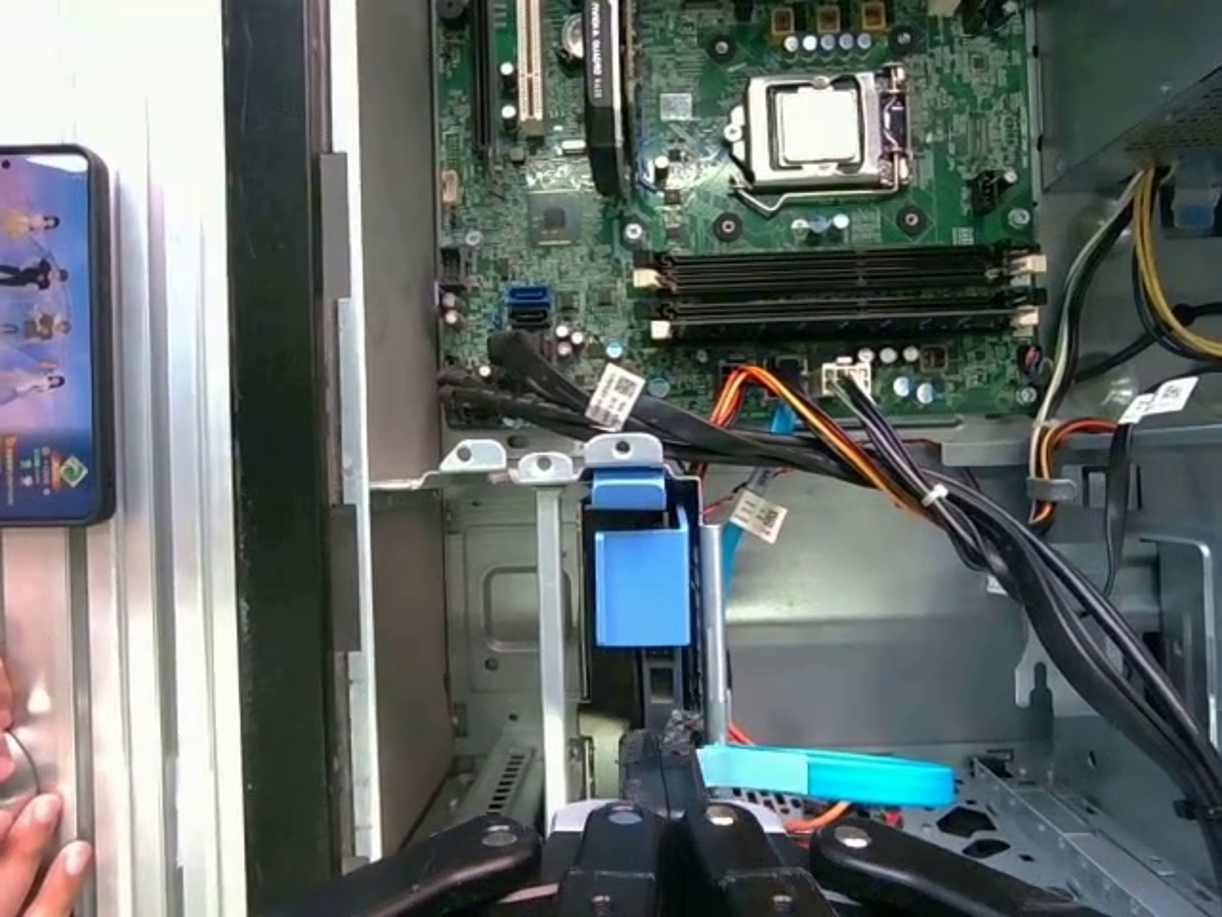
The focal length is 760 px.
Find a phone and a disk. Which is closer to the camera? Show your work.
Phone: pixel (48, 335), depth ≈ 32.5 cm
Disk: pixel (640, 575), depth ≈ 17.0 cm
Compare the depths: 17.0 < 32.5
Closer: disk
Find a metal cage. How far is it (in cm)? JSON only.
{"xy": [499, 612], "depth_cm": 32.5}
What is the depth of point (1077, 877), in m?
0.231
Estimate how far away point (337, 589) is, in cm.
16.0
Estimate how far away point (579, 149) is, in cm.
31.1
